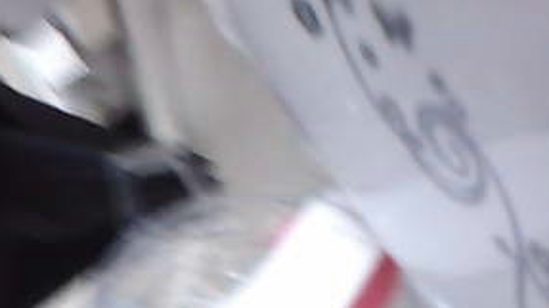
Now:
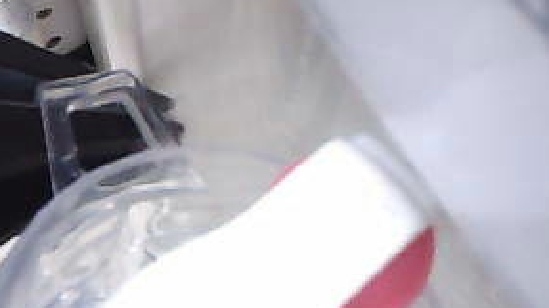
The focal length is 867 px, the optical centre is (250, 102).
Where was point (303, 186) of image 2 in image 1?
[299, 232]
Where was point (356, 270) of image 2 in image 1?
[337, 287]
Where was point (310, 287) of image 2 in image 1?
[306, 299]
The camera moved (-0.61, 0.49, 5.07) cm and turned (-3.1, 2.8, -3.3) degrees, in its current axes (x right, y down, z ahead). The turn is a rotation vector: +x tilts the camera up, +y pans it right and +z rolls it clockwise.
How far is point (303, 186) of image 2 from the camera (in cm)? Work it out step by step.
Match in image 1: (299, 232)
Lens distortion: small
Without the rotation = (299, 232) rotated by (3.1, -2.8, 3.3) degrees = (250, 186)
Shift in x = 250 − 303 = -53 px
Pixels from centre = 250 − 250 = 0 px
Depth = (focal length × move right − pixels from centre × move ahead) / shift = (867 × (-0.61) − 0 × 5.07) / (-53) = (-528.87 − 0) / (-53) = -528.87 / (-53) = 10.0 cm
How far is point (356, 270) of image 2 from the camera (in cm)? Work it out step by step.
Match in image 1: (337, 287)
Lens distortion: small
Without the rotation = (337, 287) rotated by (3.1, -2.8, 3.3) degrees = (284, 241)
Shift in x = 284 − 356 = -72 px
Pixels from centre = 284 − 250 = 34 px
Depth = (focal length × move right − pixels from centre × move ahead) / shift = (867 × (-0.61) − 34 × 5.07) / (-72) = (-528.87 − 172.38) / (-72) = -701.25 / (-72) = 9.7 cm
